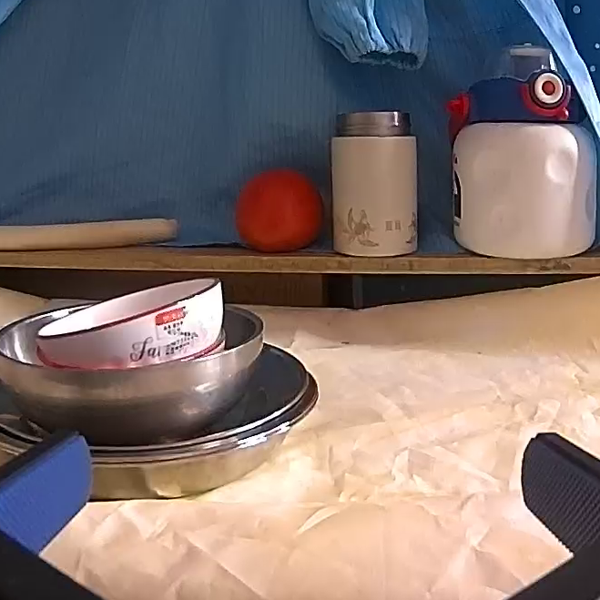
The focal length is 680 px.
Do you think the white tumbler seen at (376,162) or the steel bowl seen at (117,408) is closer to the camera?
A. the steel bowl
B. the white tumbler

A. the steel bowl

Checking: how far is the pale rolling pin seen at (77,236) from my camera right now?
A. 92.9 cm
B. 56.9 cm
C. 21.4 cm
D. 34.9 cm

B. 56.9 cm

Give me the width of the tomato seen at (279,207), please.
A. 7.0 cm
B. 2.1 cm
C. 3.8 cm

A. 7.0 cm

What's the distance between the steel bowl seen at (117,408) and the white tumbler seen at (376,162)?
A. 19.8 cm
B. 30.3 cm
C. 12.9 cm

B. 30.3 cm

